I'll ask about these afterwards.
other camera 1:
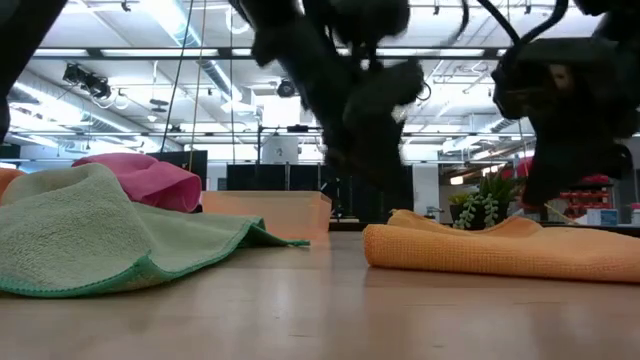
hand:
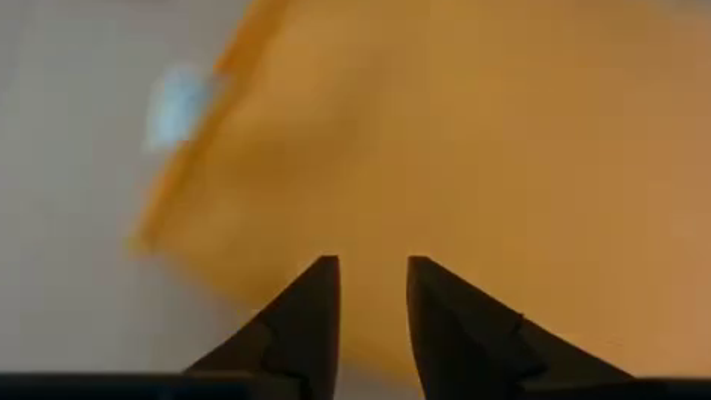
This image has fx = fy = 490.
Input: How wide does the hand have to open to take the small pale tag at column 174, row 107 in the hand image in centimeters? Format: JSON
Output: {"value_cm": 1.7}
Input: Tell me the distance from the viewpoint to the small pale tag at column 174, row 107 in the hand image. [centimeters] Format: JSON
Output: {"value_cm": 15.0}
